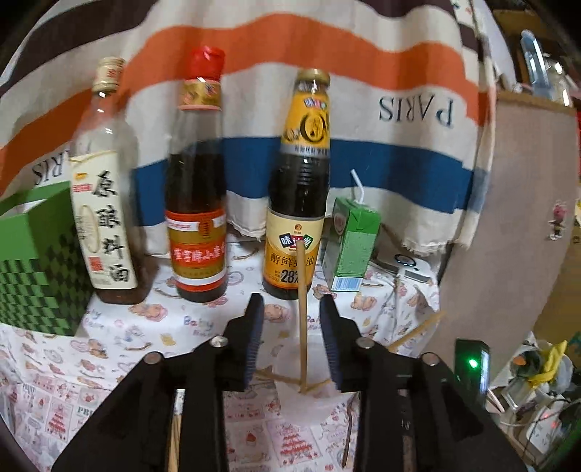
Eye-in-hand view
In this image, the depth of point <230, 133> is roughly 22 cm.
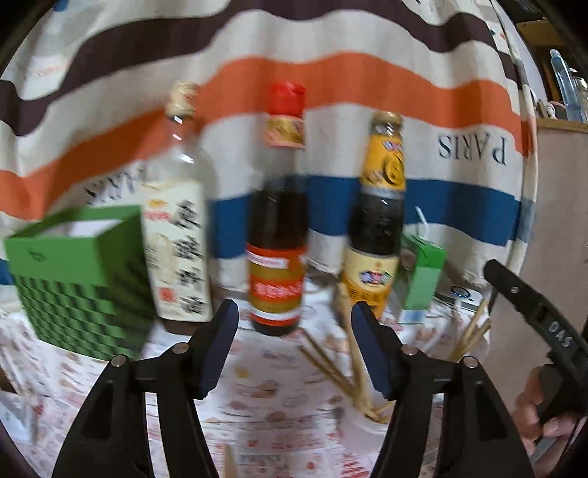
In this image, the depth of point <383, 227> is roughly 21 cm.
